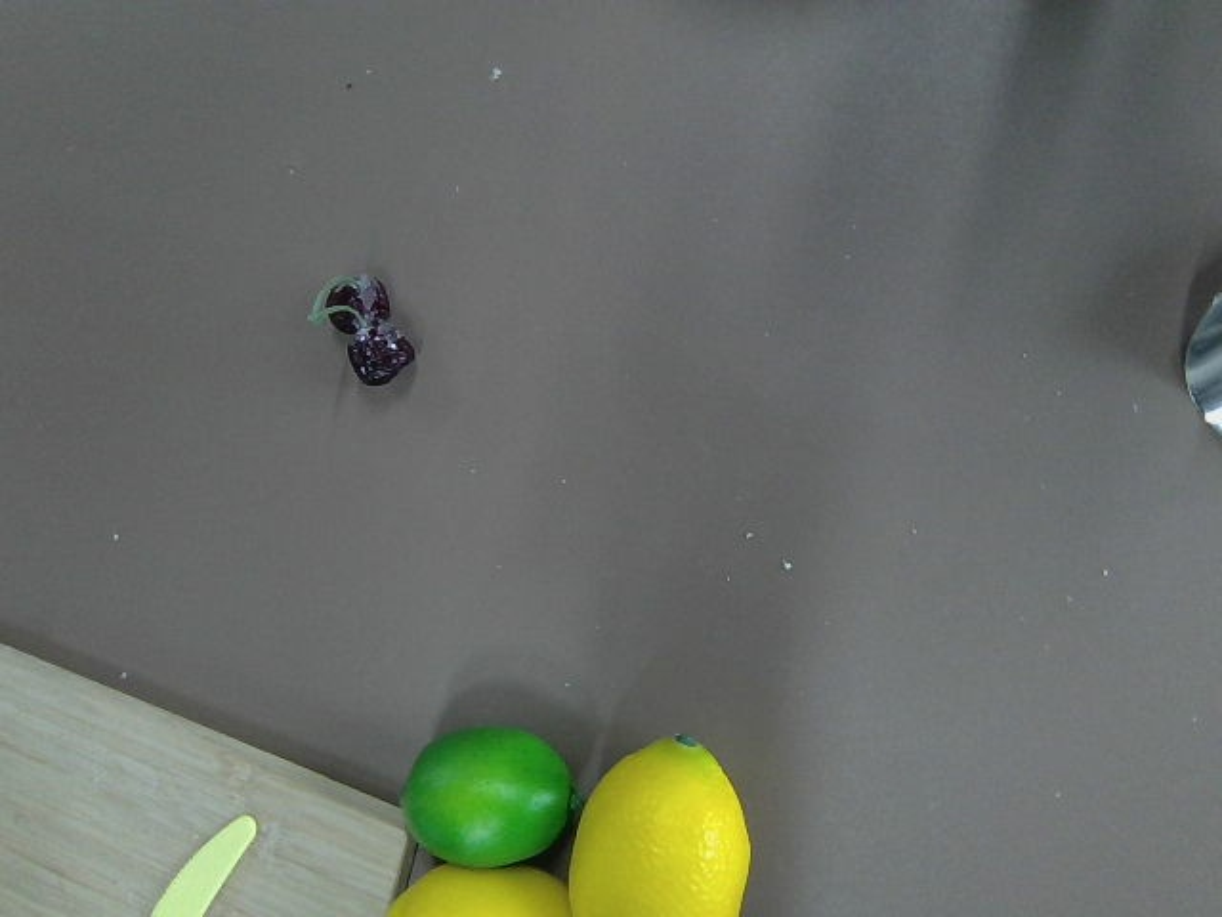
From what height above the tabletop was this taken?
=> 14.5 inches
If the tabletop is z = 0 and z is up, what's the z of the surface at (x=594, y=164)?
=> 0.0 inches
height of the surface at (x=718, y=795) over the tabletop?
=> 1.5 inches
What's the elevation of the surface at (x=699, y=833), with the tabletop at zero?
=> 1.9 inches
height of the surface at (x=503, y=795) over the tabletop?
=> 1.7 inches
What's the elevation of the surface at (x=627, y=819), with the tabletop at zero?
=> 2.0 inches
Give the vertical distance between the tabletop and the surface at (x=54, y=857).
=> 0.7 inches
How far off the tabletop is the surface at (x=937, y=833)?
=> 0.0 inches
